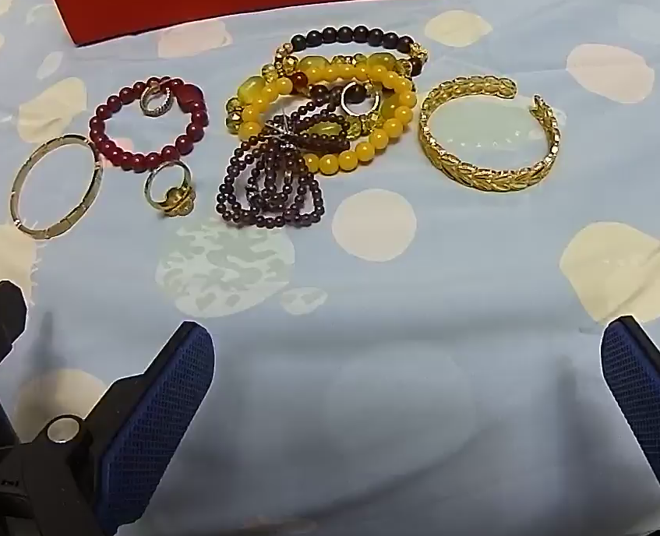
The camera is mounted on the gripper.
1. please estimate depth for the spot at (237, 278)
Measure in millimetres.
166 mm
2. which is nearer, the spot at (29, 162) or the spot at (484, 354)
the spot at (484, 354)
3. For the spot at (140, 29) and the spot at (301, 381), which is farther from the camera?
the spot at (140, 29)
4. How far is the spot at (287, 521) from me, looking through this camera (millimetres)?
126 mm
